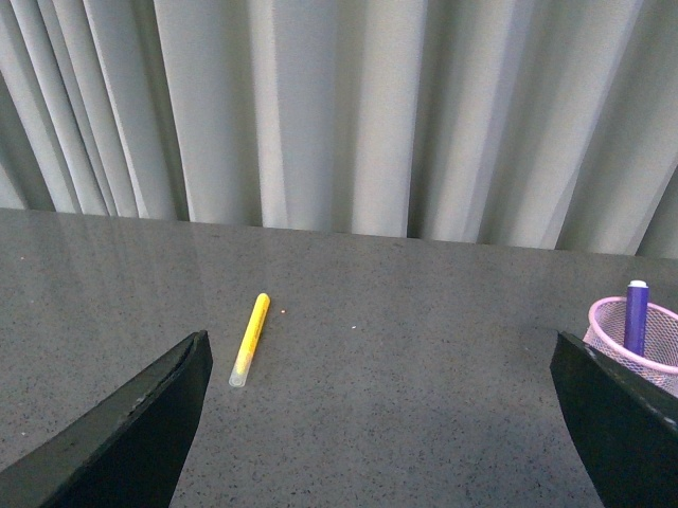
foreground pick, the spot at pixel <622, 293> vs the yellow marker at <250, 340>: The yellow marker at <250, 340>.
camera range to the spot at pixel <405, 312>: 51 cm.
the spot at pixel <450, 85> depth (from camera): 57 cm.
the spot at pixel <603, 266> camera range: 63 cm.
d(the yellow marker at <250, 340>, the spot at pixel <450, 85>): 42 cm.
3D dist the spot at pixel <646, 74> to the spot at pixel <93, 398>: 75 cm.
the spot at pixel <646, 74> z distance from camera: 55 cm.
